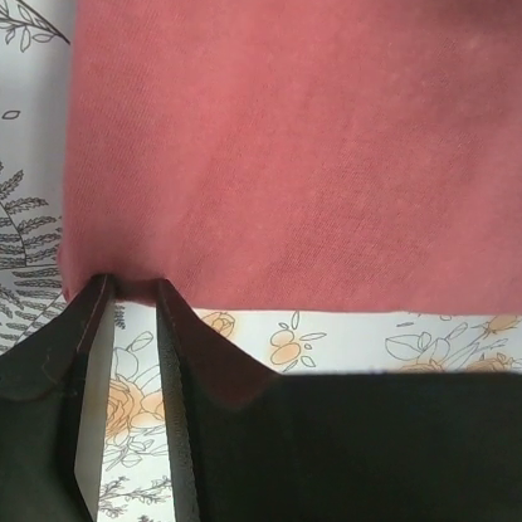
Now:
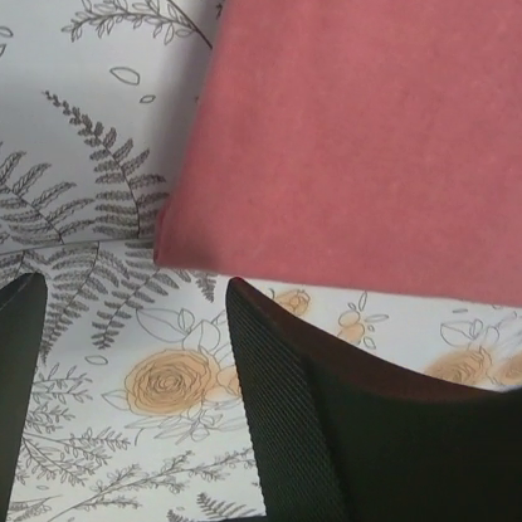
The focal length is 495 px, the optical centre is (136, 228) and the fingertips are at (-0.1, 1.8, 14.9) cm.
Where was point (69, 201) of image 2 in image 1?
out of view
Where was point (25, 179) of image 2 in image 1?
out of view
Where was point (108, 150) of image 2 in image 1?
out of view
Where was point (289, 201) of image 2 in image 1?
[195, 220]
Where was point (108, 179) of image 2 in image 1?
out of view
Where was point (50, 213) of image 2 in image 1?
out of view
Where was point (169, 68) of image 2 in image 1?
[31, 78]
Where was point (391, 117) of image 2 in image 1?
[296, 122]
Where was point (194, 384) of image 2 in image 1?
[116, 412]
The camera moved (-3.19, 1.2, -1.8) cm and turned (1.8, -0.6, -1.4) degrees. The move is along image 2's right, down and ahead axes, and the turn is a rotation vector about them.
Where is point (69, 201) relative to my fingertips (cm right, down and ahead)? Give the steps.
In image 1: out of view, so can't triangulate
Depth ≈ 15.3 cm
Right of the camera = (x - centre x) · depth / focal length = (69 - 136) · 15.3 / 495 = -2.1 cm
Down from the camera = (y - centre y) · depth / focal length = (201 - 228) · 15.3 / 495 = -0.8 cm
Offset = (right, down, depth) - fingertips = (-2.1, -0.8, 15.3) - (-0.1, 1.8, 14.9) = (-2.0, -2.6, 0.4) cm
Between the fingers? no
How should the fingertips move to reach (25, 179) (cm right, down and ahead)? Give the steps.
In image 1: out of view, so can't triangulate
Depth ≈ 14.6 cm
Right of the camera = (x - centre x) · depth / focal length = (25 - 136) · 14.6 / 495 = -3.3 cm
Down from the camera = (y - centre y) · depth / focal length = (179 - 228) · 14.6 / 495 = -1.4 cm
Offset = (right, down, depth) - fingertips = (-3.3, -1.4, 14.6) - (-0.1, 1.8, 14.9) = (-3.2, -3.2, -0.3) cm
Between the fingers? no
